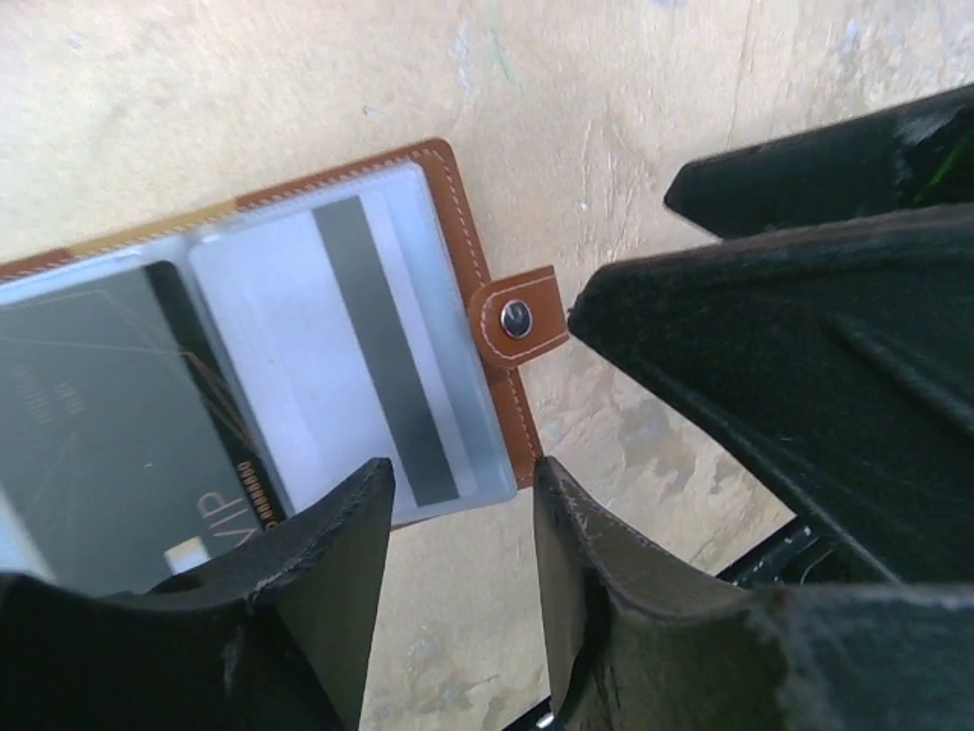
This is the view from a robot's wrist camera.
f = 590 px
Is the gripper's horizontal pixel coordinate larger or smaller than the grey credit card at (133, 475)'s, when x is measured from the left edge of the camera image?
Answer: Larger
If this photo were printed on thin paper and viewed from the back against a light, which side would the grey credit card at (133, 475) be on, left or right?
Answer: Right
